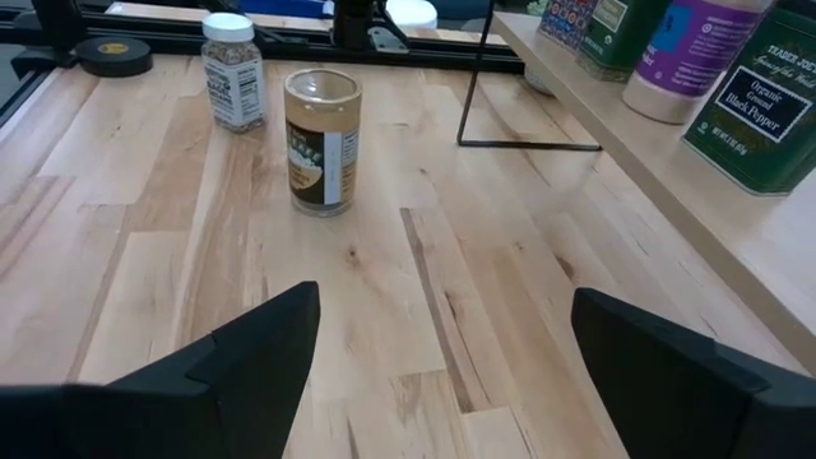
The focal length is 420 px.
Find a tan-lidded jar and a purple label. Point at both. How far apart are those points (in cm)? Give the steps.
Tan-lidded jar: pixel (321, 91), depth ≈ 32.3 cm
Purple label: pixel (704, 31), depth ≈ 23.0 cm
Offset in the image plane ≈ 23.4 cm
Depth offset = 32.3 − 23.0 = 9.3 cm
Total distance = √(offset in the image plane² + depth offset²) = √(23.4² + 9.3²) = 25.2 cm
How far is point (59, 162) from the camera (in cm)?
37.0
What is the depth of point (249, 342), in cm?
7.1
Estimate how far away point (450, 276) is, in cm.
34.2
